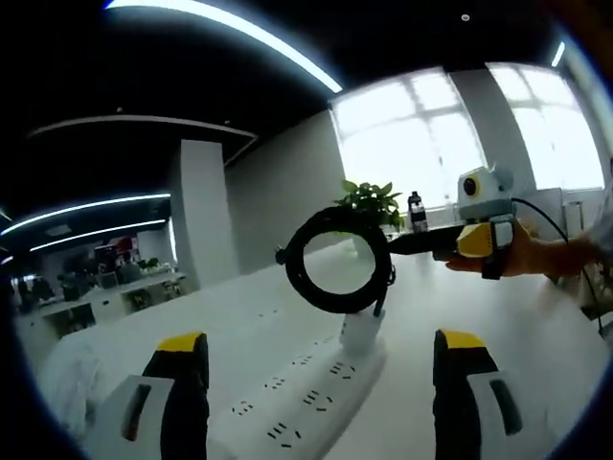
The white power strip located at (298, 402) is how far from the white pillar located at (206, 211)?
272 cm
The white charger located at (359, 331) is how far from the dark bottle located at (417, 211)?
75 cm
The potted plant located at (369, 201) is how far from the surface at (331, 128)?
204 cm
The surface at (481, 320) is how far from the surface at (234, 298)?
64 cm
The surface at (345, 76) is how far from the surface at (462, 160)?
176 cm
